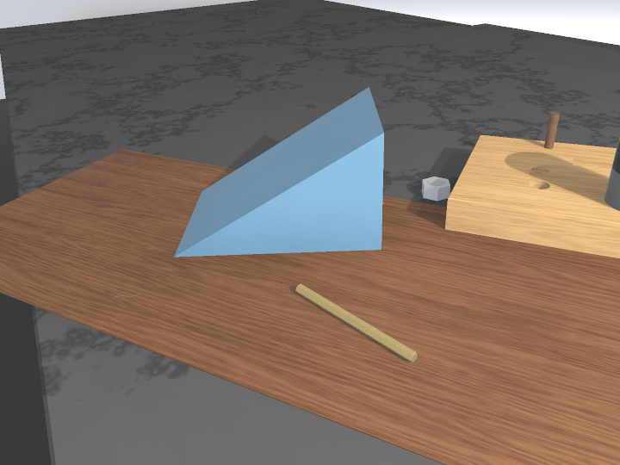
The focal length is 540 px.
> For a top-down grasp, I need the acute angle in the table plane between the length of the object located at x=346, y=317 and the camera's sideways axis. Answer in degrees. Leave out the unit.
47
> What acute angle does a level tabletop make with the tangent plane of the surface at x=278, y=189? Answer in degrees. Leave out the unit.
30
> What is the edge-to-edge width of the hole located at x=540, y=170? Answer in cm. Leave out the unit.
1.2
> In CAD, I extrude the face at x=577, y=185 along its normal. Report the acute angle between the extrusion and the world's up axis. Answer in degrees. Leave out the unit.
0
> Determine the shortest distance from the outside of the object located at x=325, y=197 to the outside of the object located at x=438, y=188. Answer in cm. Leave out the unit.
3.9
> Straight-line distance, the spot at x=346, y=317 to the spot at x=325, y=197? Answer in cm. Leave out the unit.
7.9
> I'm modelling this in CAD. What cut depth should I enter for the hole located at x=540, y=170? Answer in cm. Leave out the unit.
0.4
